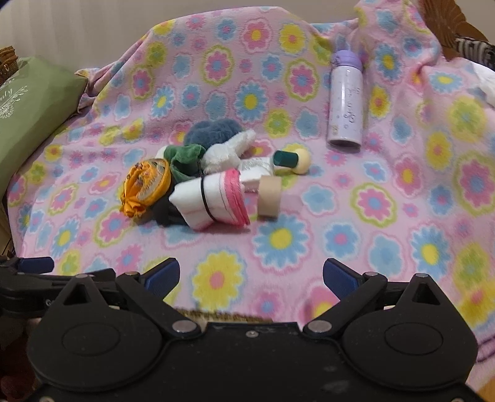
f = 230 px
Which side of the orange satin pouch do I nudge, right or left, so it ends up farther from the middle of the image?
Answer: Right.
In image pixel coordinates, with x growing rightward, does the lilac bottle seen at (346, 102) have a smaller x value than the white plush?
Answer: No.
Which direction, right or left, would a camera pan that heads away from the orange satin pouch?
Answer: Right.
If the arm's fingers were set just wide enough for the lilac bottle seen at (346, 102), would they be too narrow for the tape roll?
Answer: No.
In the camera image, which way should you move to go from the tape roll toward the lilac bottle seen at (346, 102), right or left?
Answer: Right.
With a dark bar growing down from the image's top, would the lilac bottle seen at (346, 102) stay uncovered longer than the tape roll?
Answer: No.
